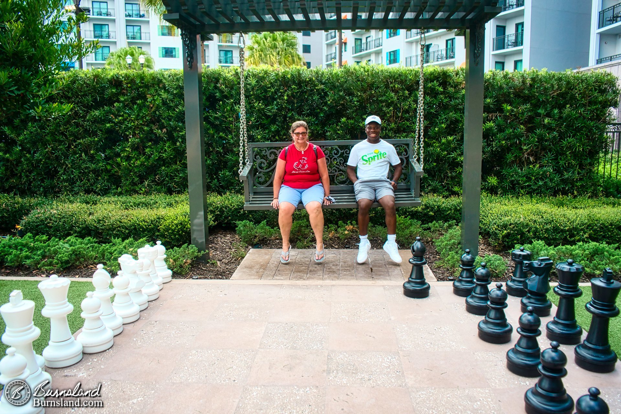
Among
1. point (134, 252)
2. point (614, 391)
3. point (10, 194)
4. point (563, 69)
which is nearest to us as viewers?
point (614, 391)

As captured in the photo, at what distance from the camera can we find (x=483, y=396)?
2.27 m

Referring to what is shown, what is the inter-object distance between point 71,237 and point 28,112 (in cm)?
158

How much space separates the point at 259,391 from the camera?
7.63ft

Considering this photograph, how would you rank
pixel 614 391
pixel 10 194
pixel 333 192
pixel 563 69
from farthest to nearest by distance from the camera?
pixel 563 69
pixel 10 194
pixel 333 192
pixel 614 391

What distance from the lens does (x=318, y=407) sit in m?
2.19

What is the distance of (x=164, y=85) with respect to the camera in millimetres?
7547

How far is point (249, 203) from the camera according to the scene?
4973 mm

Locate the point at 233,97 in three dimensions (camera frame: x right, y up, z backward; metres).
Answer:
(-1.33, 1.88, -7.32)

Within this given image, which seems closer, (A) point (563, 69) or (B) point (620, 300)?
(B) point (620, 300)

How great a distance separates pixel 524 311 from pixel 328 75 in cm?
530

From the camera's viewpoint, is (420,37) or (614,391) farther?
(420,37)

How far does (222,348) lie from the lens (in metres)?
2.81

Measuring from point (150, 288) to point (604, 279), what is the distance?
3.31 metres

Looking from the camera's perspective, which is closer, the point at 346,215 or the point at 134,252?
the point at 134,252

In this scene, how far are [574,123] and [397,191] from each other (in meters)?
4.04

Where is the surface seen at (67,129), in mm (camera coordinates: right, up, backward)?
(-4357, 1396, -7664)

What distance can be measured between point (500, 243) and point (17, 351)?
4.87m

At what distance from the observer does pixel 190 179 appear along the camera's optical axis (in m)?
4.78

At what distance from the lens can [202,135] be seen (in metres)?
4.80

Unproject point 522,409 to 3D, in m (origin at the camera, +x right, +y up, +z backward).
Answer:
(1.07, -1.02, -2.15)

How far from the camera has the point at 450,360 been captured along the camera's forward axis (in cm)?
264

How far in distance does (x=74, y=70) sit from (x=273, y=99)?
3549mm
